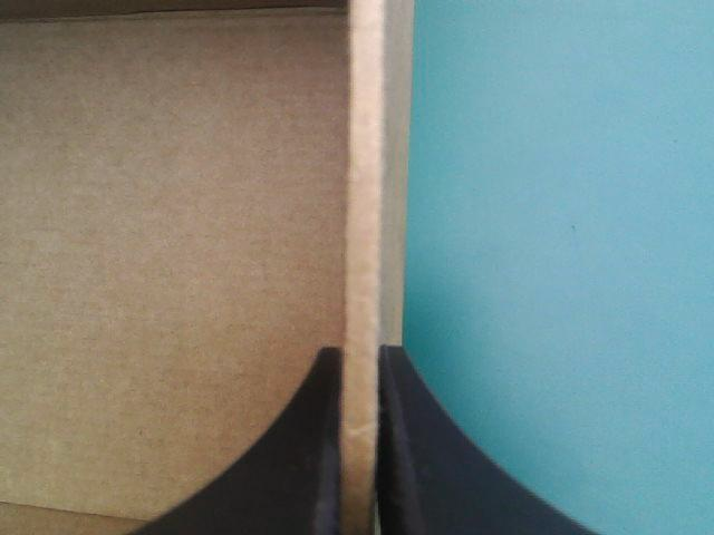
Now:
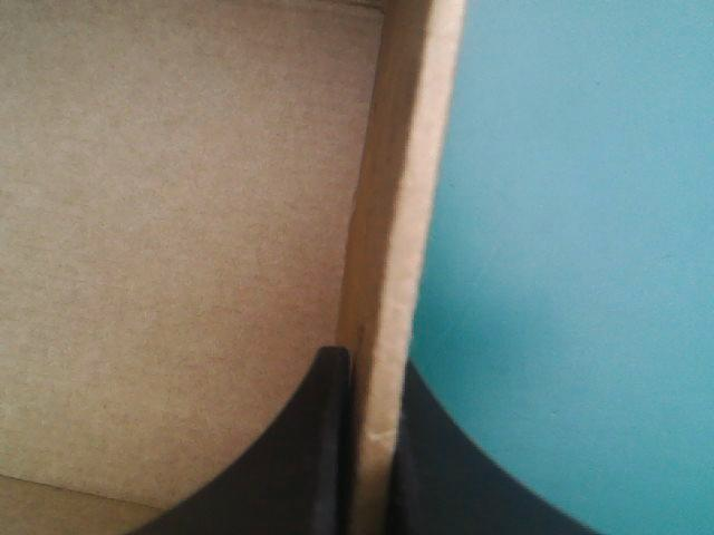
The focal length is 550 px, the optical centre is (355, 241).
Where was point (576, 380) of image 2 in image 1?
[506, 389]
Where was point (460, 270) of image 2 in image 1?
[447, 327]
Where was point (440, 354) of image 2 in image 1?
[435, 370]
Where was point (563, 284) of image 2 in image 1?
[500, 338]
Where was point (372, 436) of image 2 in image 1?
moved
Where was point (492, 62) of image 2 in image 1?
[467, 231]
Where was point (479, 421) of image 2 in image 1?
[454, 408]
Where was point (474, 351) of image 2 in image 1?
[453, 370]
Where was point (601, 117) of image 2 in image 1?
[519, 258]
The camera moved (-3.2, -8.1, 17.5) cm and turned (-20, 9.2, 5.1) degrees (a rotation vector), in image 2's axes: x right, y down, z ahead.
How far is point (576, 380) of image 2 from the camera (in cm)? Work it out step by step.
Same point in image 1: (506, 389)
Lens distortion: small
Corrected for the turn = (506, 389) rotated by (20, -9.2, -5.1) degrees = (414, 183)
Disparity in y = 183 - 380 = -197 px
Pixels from centre = 183 - 241 = -58 px
Depth = (focal length × move down - pixels from centre × move ahead) / disparity = (550 × (-8.1) - (-58) × 17.5) / (-197) = (-4455 - (-1015)) / (-197) = -3440 / (-197) = 17.5 cm
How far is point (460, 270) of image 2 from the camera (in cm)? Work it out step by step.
Same point in image 1: (447, 327)
Lens distortion: small
Corrected for the turn = (447, 327) rotated by (20, -9.2, -5.1) degrees = (356, 128)
Disparity in y = 128 - 270 = -142 px
Pixels from centre = 128 - 241 = -113 px
Depth = (focal length × move down - pixels from centre × move ahead) / disparity = (550 × (-8.1) - (-113) × 17.5) / (-142) = (-4455 - (-1977.5)) / (-142) = -2477.5 / (-142) = 17.4 cm
